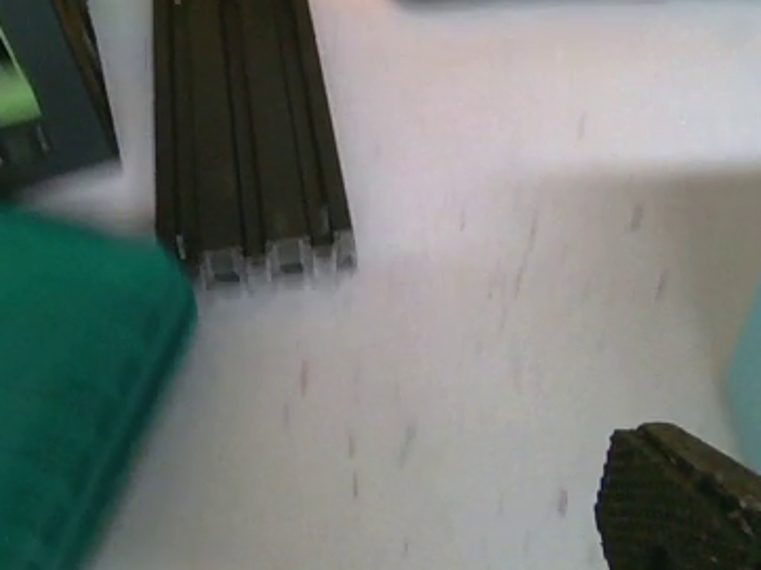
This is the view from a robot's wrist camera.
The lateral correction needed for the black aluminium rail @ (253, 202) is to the left.
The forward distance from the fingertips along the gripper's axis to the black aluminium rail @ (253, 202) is 15.6 cm.
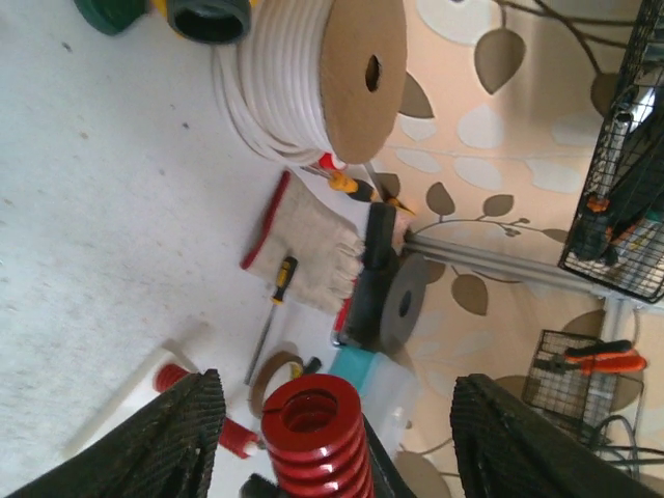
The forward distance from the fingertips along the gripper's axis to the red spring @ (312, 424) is 2.7 cm.
